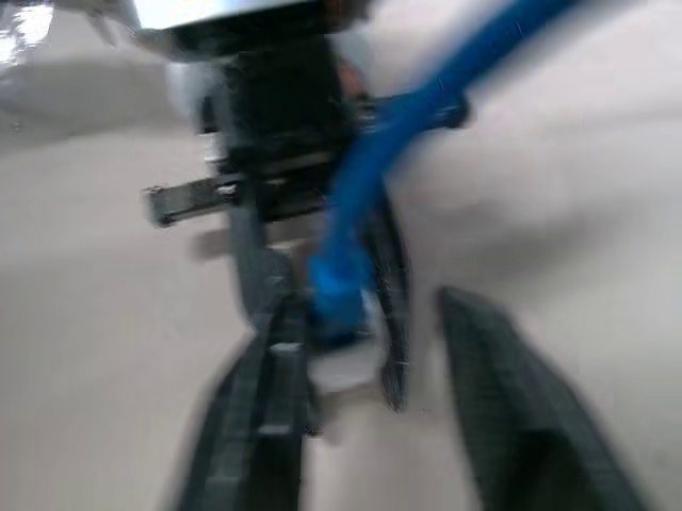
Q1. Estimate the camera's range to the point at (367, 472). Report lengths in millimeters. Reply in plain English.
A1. Maybe 101 millimetres.

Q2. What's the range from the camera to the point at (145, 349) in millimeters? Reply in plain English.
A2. Looks like 137 millimetres.

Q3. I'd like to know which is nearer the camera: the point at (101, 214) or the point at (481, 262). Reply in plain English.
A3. The point at (481, 262) is nearer the lens.

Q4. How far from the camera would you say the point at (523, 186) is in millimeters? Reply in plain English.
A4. The depth is 162 millimetres.

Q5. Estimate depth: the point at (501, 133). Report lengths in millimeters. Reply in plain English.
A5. Maybe 178 millimetres.

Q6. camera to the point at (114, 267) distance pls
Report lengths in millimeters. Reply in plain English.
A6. The point at (114, 267) sits about 155 millimetres away.

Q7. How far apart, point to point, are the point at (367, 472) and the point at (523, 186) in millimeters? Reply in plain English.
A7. My estimate is 119 millimetres.

